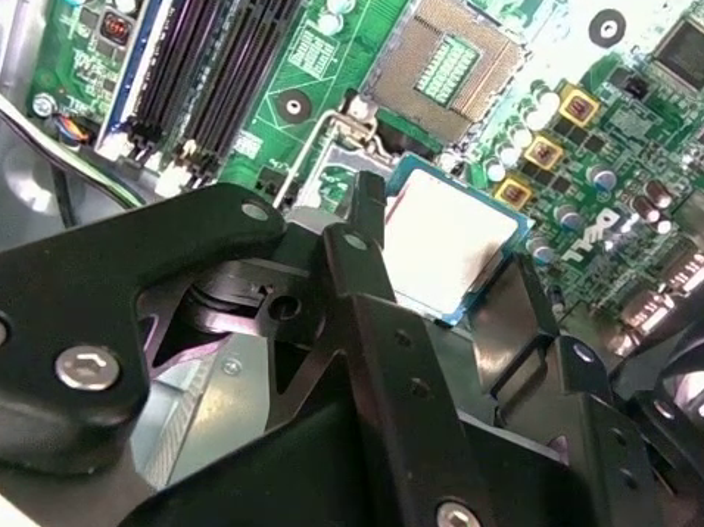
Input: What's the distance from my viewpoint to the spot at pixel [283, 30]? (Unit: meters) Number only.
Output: 0.188
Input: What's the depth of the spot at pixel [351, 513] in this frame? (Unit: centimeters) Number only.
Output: 6.5
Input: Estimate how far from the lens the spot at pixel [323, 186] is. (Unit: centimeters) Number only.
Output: 21.9
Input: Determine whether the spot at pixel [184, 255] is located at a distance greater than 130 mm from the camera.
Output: no
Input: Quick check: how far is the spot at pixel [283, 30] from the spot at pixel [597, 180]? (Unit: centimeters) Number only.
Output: 11.8
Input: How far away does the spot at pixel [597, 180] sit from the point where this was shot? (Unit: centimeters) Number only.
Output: 20.1
